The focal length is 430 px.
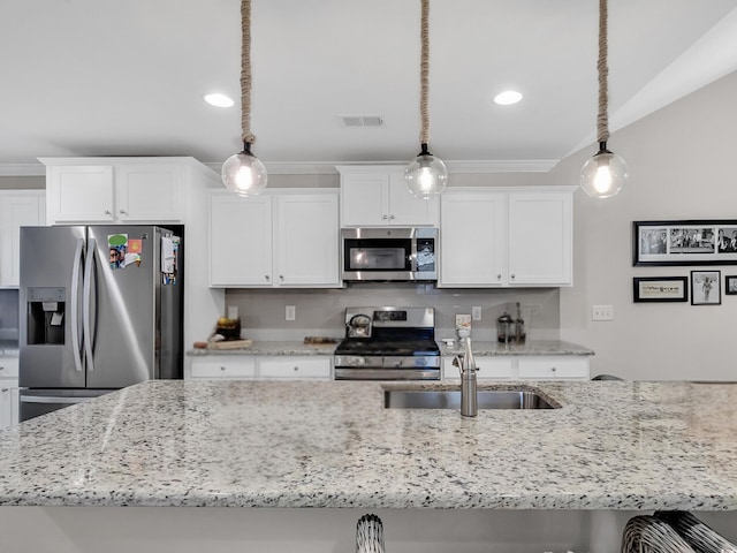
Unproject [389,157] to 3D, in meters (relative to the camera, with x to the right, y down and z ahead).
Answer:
(0.17, -0.95, 3.46)

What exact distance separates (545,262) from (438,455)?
2620 millimetres

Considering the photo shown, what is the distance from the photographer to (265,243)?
3.40m

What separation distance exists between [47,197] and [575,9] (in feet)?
11.4

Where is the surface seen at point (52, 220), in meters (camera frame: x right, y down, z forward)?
(-2.29, -0.40, 3.15)

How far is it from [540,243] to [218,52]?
2.53 m

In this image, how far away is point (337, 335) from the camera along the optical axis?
3.71 metres

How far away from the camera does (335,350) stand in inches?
122

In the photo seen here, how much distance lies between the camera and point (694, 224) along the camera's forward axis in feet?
11.7

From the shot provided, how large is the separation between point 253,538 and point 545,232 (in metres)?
2.92

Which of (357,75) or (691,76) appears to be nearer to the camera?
(357,75)

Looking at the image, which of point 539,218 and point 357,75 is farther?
point 539,218

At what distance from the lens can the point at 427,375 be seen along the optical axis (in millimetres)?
3027

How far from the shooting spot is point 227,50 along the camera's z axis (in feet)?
6.23

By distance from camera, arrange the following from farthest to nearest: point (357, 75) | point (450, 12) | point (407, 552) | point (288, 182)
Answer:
point (288, 182)
point (357, 75)
point (450, 12)
point (407, 552)

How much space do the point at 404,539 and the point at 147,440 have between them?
716 millimetres

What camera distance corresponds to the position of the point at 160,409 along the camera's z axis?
56.7 inches

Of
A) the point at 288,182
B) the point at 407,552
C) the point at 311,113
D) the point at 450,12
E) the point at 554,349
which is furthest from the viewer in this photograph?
the point at 288,182

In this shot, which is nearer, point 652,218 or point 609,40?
point 609,40

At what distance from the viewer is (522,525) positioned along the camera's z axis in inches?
44.1

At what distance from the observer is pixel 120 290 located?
9.22 ft

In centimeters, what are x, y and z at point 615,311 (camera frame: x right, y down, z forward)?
(205, 29, 361)

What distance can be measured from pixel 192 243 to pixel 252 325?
91 centimetres
